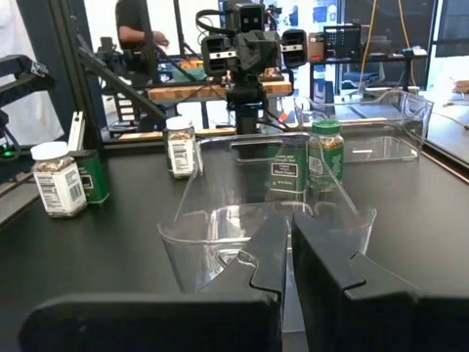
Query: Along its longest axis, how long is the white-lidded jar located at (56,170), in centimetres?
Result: 9.7cm
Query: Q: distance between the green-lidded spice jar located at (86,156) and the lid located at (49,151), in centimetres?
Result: 4.2cm
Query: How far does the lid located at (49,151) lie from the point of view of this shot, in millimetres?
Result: 376mm
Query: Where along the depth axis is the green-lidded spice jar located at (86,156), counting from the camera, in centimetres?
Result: 40.7cm
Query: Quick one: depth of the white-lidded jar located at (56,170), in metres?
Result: 0.374m
